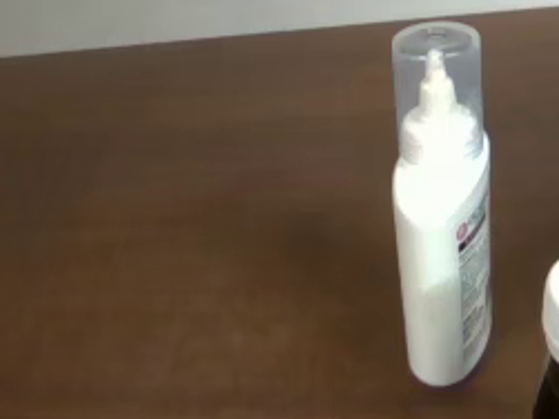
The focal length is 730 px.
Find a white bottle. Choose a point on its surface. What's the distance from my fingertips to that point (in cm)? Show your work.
Where the fingertips would meet: at (278, 373), depth ≈ 9.5 cm
White bottle: at (442, 170), depth ≈ 24.5 cm
Forward = object depth − fingertip depth = 24.5 − 9.5 = 15.0 cm
Right of the fingertips ≈ 5.4 cm
Down from the fingertips ≈ -1.6 cm
Distance = √(forward² + right² + down²) = √(15.0² + 5.4² + (-1.6)²) = 16.0 cm
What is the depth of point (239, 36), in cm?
67.2
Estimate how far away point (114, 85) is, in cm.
62.0
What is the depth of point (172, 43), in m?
0.682
